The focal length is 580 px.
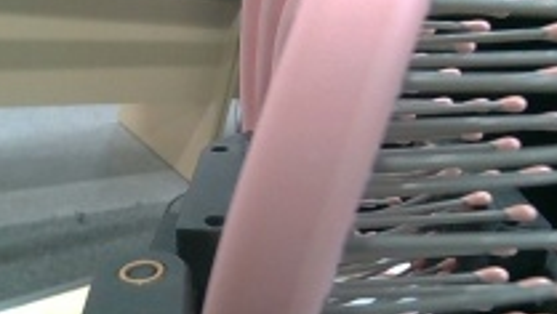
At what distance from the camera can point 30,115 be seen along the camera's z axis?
6.964 feet

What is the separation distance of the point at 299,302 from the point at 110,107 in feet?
7.591

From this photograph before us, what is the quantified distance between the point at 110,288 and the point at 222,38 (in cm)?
173.2

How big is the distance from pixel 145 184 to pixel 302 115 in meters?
1.890

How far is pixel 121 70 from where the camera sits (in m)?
1.584

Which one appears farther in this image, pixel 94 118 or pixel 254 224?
pixel 94 118

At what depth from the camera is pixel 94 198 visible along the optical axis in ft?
5.722

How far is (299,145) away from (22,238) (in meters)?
1.608

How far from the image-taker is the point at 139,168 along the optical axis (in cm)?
197.1

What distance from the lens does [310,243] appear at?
0.166 ft

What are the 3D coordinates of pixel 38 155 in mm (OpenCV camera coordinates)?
(-784, -4, 1885)

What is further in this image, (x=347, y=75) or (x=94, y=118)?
(x=94, y=118)

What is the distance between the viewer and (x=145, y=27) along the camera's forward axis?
1575 mm

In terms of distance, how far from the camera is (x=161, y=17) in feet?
5.220

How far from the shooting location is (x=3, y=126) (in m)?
2.004

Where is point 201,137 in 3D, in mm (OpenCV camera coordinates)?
(-250, -64, 1881)

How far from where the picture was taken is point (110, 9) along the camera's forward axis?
58.59 inches

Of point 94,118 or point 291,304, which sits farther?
point 94,118

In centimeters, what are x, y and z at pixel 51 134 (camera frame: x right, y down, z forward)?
(-79.9, -7.9, 203.8)

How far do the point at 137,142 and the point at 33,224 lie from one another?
64.6 centimetres
